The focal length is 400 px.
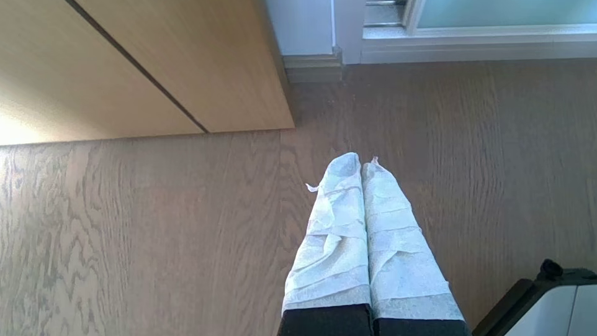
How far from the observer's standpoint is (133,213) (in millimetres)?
749

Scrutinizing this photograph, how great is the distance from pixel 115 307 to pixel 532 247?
0.74 meters

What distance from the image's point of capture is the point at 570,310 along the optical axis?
0.42 meters

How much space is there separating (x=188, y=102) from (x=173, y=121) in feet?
0.29

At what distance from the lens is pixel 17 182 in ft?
2.56

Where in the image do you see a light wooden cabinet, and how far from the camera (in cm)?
[138, 40], 44.3 cm

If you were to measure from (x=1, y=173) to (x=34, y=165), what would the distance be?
65mm

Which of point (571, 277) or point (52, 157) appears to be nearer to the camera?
point (571, 277)

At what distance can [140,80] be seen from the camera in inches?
21.07

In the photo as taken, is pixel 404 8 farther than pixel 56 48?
Yes

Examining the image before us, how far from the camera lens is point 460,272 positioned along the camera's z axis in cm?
68.6

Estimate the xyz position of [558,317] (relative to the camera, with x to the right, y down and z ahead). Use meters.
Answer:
(0.286, 0.164, 0.420)

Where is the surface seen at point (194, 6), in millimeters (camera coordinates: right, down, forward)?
(-96, -149, 387)

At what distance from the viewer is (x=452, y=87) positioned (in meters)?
0.77

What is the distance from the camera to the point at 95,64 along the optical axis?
0.49 metres

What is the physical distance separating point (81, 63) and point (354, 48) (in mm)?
442

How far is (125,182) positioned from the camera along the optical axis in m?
0.76

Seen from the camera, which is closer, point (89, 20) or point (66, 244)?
point (89, 20)
